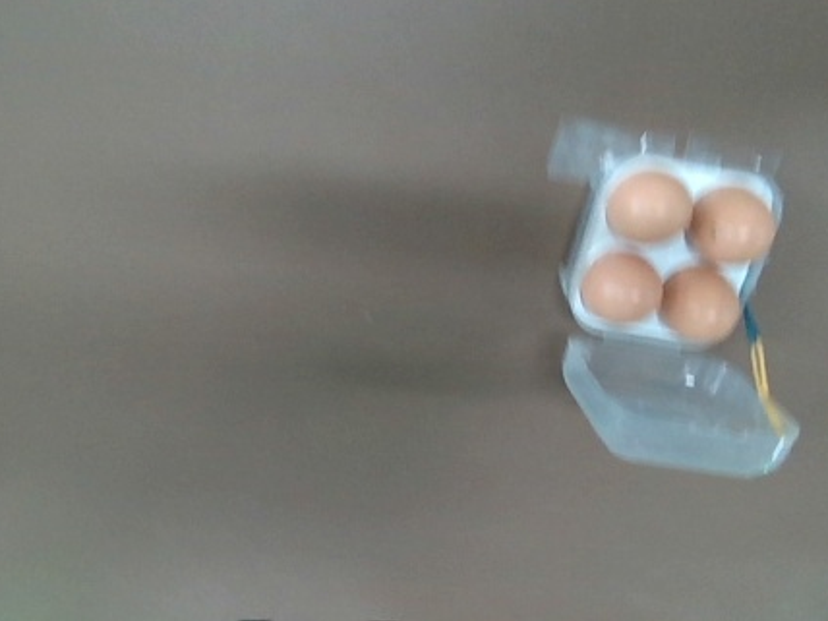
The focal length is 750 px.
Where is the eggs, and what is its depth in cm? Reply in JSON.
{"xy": [650, 207], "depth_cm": 39.0}
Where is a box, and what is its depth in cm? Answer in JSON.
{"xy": [583, 229], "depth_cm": 43.7}
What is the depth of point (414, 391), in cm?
49.4
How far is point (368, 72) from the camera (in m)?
0.406
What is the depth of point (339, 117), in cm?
41.5
